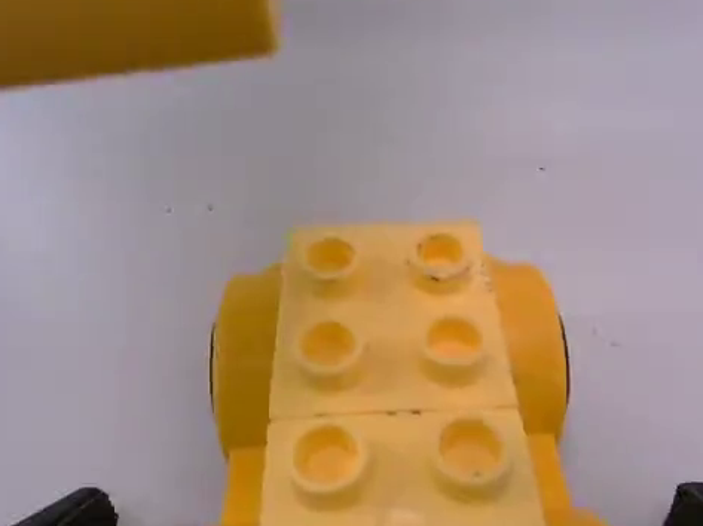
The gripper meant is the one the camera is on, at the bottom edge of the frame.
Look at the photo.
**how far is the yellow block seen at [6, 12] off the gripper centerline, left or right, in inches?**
left: 0.9 inches

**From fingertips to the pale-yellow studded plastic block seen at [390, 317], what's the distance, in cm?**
roughly 3.5 centimetres

